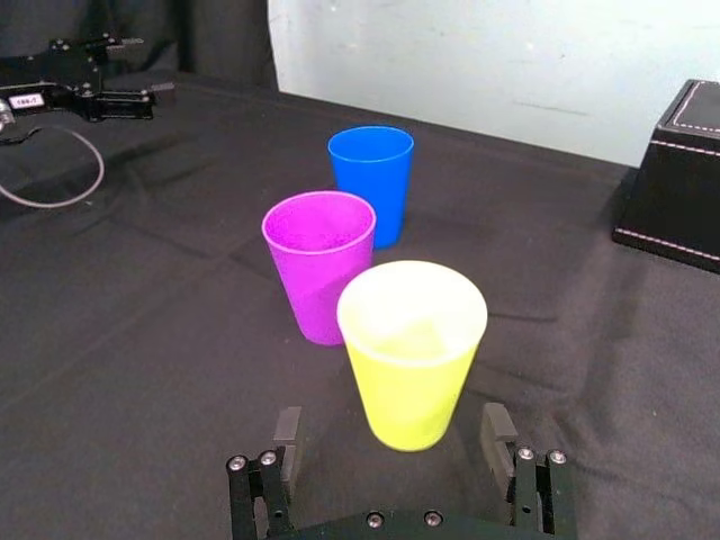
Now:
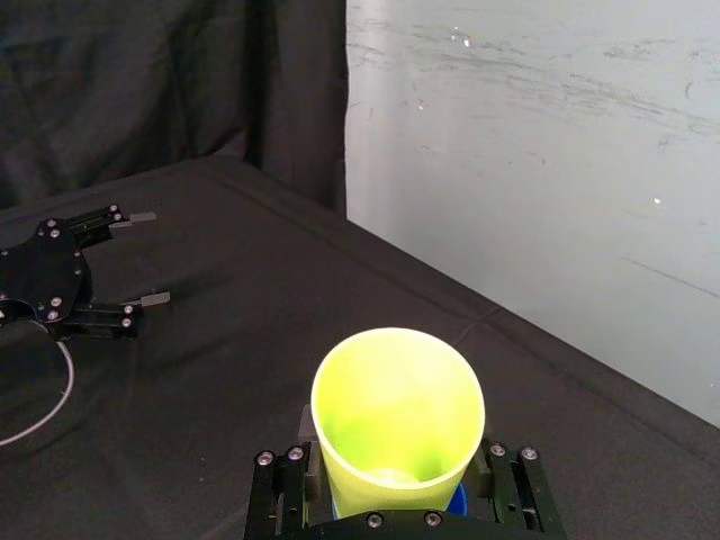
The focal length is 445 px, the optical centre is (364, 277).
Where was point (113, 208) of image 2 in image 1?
[105, 35]
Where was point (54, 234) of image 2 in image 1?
[65, 47]
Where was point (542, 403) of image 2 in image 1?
[460, 158]
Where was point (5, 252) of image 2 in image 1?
[30, 57]
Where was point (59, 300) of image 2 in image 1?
[88, 84]
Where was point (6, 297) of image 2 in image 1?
[44, 82]
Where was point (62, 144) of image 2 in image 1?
[0, 52]
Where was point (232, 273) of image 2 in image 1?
[200, 131]
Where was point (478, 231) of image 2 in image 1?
[398, 113]
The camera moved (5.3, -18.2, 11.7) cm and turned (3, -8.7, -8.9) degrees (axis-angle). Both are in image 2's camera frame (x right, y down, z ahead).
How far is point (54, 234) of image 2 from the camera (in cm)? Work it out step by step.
Same point in image 1: (65, 47)
Lens distortion: small
Without the rotation = (65, 47) rotated by (-3, 8.7, 8.9) degrees = (193, 58)
Disparity in y = 58 - 234 = -176 px
Pixels from centre = 58 - 277 = -219 px
Depth = (focal length · move down - pixels from centre · move ahead) / disparity = (445 · (-18.2) - (-219) · 11.7) / (-176) = (-8099 - (-2562.3)) / (-176) = -5536.7 / (-176) = 31.5 cm
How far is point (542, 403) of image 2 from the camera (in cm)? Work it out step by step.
Same point in image 1: (460, 158)
Lens distortion: small
Without the rotation = (460, 158) rotated by (-3, 8.7, 8.9) degrees = (548, 200)
Disparity in y = 200 - 403 = -203 px
Pixels from centre = 200 - 277 = -77 px
Depth = (focal length · move down - pixels from centre · move ahead) / disparity = (445 · (-18.2) - (-77) · 11.7) / (-203) = (-8099 - (-900.9)) / (-203) = -7198.1 / (-203) = 35.5 cm
